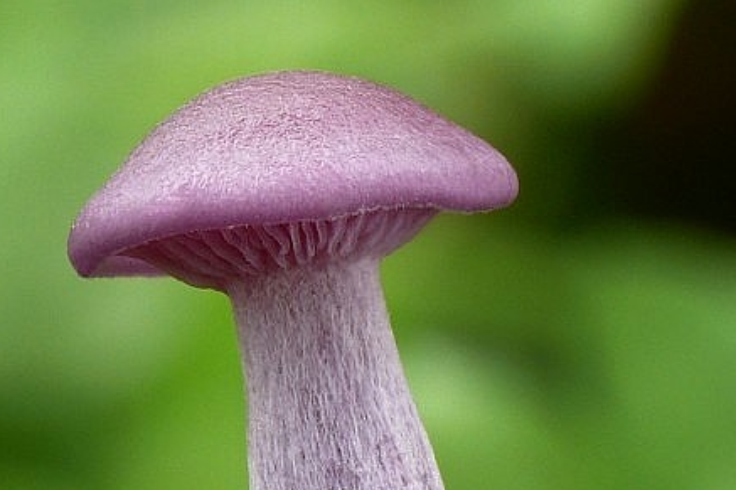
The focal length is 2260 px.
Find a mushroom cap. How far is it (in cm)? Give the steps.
Pixel: (282, 179)
Edges: (76, 219), (497, 152)
Size in pixels = sqrt((497 - 76)^2 + (219 - 152)^2) = 426 px
Physical size: about 2.4 cm
Distance = focal length * physical size / size in pixels = 2260 * 2.4 / 426 = 12.7 cm
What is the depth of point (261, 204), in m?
0.125
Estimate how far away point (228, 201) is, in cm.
12.5
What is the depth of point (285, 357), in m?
0.139
